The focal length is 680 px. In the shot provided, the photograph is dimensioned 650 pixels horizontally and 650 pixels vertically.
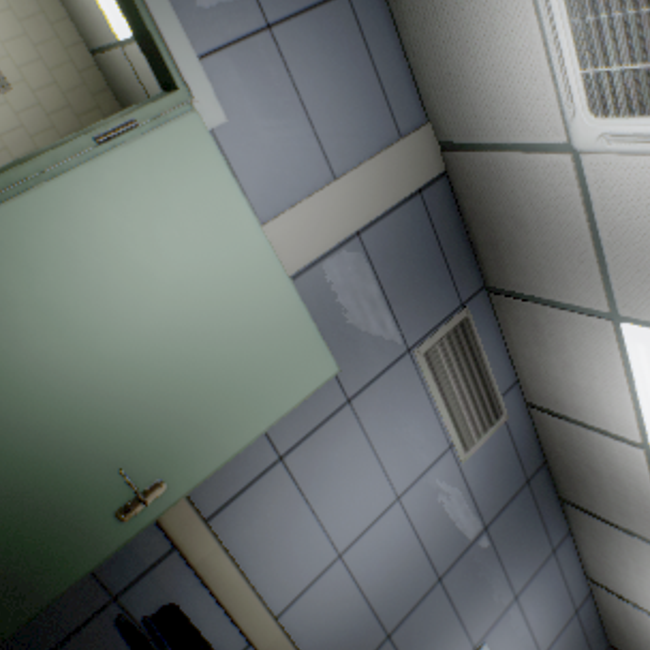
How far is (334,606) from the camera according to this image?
13.8 ft

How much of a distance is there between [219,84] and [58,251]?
1.02m

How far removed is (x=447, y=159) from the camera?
12.7 feet

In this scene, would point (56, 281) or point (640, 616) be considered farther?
point (640, 616)

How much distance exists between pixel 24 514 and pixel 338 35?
8.39 feet

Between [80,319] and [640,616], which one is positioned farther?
[640,616]

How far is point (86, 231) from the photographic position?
289 centimetres

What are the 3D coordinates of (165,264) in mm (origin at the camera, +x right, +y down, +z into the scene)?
(-651, -268, 3060)

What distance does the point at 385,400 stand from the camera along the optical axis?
4081 mm

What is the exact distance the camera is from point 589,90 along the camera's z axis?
8.97ft

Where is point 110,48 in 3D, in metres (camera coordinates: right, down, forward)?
(-2.04, -2.74, 7.03)

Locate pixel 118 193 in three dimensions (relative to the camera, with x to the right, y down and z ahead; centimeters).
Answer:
(-81, -54, 293)

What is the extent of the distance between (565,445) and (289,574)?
2.09 meters

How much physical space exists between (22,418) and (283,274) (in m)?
1.21

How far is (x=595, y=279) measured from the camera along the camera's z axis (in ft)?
11.3

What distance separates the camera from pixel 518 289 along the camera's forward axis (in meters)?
4.05

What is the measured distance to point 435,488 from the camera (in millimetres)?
4464

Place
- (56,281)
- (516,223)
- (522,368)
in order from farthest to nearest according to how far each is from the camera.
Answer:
(522,368) > (516,223) > (56,281)

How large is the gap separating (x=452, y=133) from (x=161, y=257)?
1714 mm

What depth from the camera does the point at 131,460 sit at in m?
3.11

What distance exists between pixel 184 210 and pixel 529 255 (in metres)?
1.90

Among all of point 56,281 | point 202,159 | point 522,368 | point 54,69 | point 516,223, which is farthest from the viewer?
point 54,69
